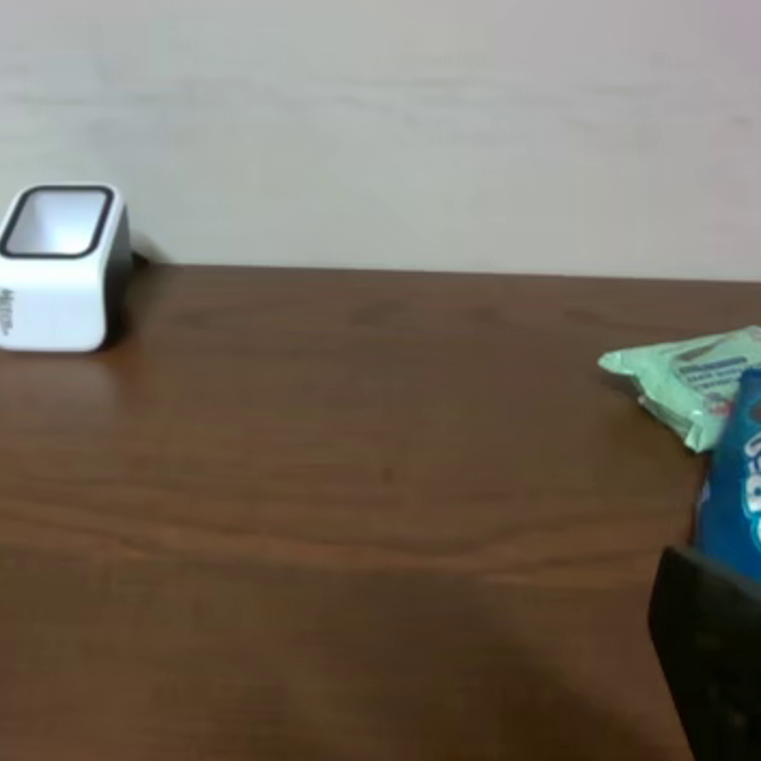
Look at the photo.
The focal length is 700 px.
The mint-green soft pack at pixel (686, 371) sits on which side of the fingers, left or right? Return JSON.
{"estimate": "right"}
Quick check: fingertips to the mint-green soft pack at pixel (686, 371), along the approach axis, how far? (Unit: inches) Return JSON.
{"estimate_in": 11.8}
